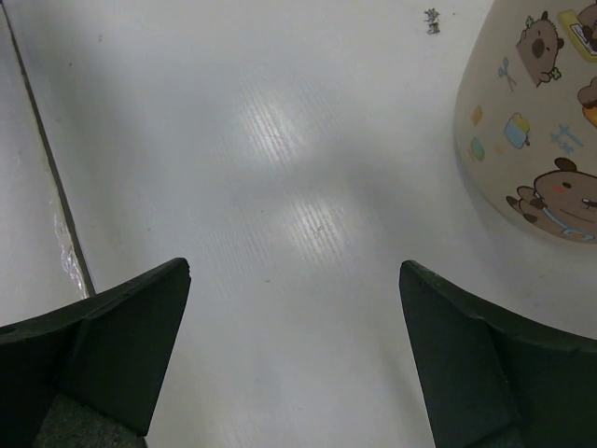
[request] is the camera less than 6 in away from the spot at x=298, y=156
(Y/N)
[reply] N
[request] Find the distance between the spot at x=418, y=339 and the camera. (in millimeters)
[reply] 125
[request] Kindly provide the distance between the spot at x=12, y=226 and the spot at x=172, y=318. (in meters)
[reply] 0.293
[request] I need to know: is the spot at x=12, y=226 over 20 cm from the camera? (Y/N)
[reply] Y
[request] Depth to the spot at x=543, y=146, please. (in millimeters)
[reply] 194
